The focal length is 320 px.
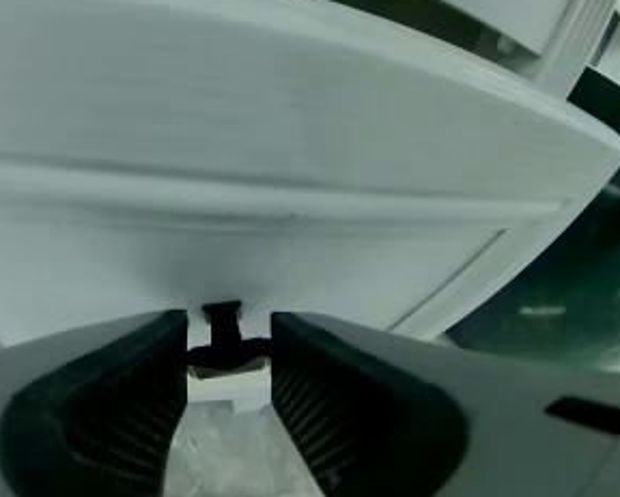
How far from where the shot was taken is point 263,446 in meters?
0.523

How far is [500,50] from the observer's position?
0.147 m

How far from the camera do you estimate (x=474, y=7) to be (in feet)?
0.351

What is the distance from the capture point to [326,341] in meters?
0.089

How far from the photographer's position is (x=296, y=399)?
105mm
